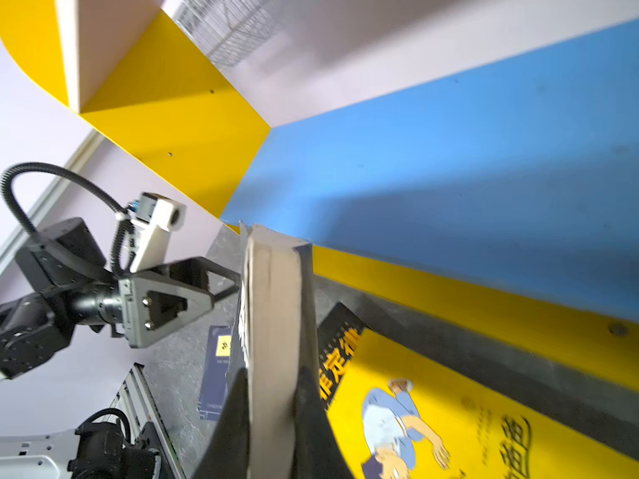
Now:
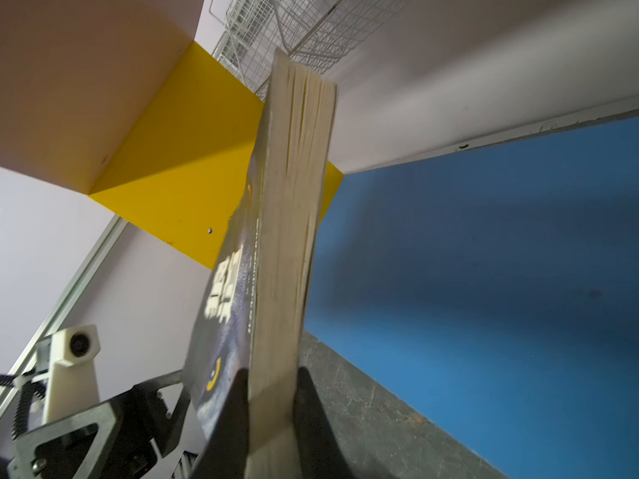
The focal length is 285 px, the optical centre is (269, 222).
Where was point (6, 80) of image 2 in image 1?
[100, 24]
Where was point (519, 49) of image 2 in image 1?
[384, 49]
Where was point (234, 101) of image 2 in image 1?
[191, 60]
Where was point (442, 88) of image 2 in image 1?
[343, 71]
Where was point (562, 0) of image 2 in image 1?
[401, 21]
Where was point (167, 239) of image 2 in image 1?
[140, 155]
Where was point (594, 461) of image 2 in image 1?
[347, 221]
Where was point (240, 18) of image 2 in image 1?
out of view
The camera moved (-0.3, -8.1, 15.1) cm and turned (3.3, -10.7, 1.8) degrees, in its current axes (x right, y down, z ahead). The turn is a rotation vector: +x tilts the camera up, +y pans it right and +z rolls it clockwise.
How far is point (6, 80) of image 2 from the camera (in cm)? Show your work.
Same point in image 1: (100, 24)
Lens distortion: small, but non-square pixels can throw off triangulation
Depth by eye ≈ 9.5 cm
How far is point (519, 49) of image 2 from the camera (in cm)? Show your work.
Same point in image 1: (384, 49)
Lens distortion: small, but non-square pixels can throw off triangulation
Depth by eye ≈ 33.5 cm
